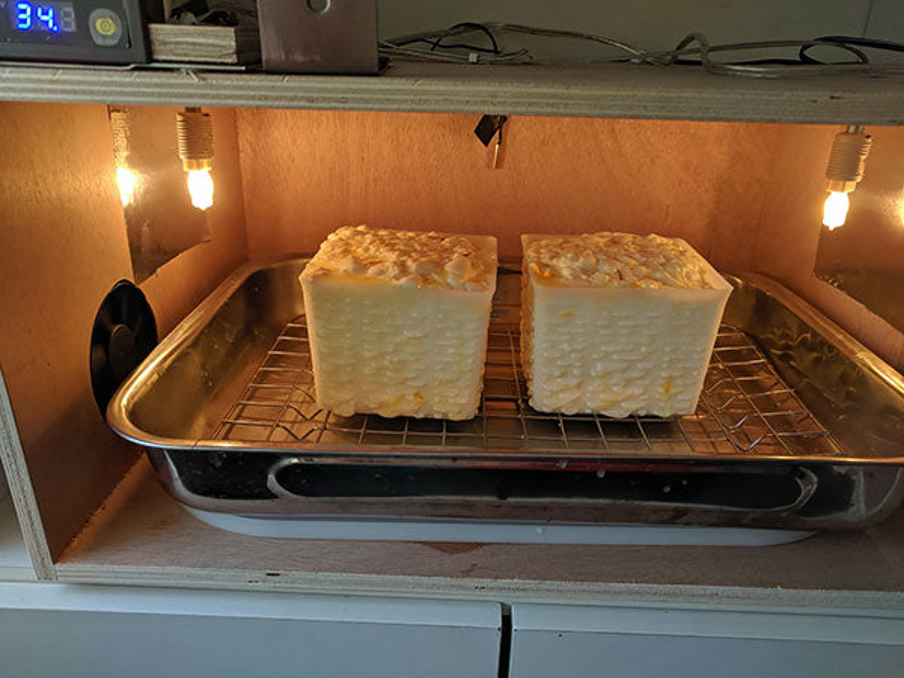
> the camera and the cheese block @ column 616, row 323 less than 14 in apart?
No
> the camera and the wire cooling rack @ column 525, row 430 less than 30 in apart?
Yes
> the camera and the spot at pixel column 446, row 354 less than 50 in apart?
Yes
